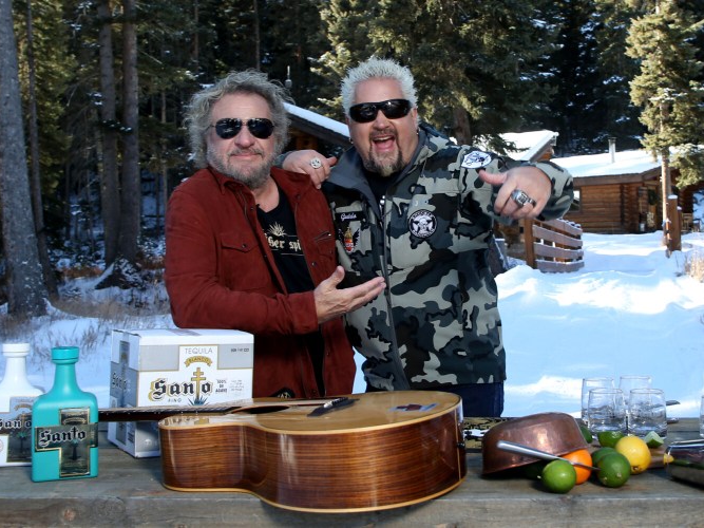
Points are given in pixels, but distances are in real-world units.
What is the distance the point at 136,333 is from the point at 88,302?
13.3 m

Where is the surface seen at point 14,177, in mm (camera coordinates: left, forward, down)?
(5835, 13395, -1486)

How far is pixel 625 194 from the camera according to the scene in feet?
121

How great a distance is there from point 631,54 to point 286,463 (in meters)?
31.8

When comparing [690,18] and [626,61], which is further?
[626,61]

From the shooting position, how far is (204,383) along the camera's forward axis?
220cm

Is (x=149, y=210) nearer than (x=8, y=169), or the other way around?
(x=8, y=169)

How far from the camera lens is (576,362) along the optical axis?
822 cm

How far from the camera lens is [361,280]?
3079 mm

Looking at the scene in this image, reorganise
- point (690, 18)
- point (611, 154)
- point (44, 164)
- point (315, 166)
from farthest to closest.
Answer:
point (611, 154)
point (690, 18)
point (44, 164)
point (315, 166)

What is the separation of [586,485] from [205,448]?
946 mm

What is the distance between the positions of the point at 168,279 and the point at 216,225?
28 centimetres

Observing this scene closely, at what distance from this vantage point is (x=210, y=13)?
38.6 metres

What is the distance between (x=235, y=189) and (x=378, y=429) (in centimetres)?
139

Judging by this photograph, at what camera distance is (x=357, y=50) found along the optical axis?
1124 inches

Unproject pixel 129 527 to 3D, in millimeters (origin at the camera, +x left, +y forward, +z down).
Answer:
(537, 1874, 635)

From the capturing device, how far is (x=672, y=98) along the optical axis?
28.9 metres

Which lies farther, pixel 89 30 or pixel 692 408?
pixel 89 30

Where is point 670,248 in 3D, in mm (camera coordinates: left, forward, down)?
(-7774, 19117, -373)

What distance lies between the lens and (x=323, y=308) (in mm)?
2425

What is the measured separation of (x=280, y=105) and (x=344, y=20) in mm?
28085

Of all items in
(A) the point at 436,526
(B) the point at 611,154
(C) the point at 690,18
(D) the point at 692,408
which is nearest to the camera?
(A) the point at 436,526

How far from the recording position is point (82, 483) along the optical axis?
201 centimetres
